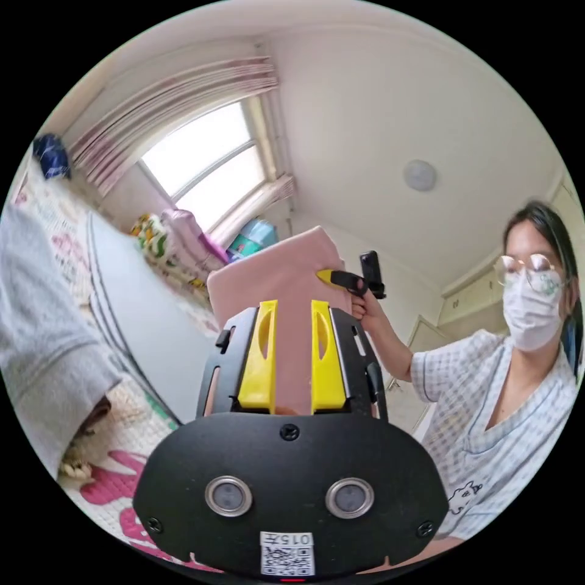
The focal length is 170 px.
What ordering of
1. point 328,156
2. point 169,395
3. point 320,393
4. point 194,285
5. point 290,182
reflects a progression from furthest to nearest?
point 290,182
point 328,156
point 194,285
point 169,395
point 320,393

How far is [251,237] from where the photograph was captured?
8.434 feet

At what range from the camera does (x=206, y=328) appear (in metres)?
0.98

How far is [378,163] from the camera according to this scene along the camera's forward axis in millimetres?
1807

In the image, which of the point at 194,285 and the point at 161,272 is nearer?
the point at 161,272

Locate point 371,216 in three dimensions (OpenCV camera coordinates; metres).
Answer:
(1.428, -1.518, 2.778)

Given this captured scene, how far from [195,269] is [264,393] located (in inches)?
71.08

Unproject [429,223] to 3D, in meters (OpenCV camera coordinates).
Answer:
(2.180, -1.201, 2.085)

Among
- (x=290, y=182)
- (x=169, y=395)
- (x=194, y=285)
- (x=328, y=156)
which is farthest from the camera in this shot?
(x=290, y=182)

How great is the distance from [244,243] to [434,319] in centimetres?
408.6

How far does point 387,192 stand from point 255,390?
3.06 metres

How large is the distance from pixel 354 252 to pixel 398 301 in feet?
4.49

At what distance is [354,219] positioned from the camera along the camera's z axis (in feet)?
10.12

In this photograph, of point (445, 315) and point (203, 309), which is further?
point (445, 315)

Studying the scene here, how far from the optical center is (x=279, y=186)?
275.7cm

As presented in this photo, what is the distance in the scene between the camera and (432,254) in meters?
2.51

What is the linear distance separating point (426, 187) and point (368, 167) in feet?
2.96

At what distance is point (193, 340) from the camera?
62.4 cm

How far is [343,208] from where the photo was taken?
3002mm

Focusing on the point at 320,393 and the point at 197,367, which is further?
the point at 197,367

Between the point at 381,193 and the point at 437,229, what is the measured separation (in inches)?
42.94

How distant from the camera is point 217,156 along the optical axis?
184.7 cm

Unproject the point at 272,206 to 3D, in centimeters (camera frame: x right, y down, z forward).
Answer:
(-42.4, -176.9, 299.5)
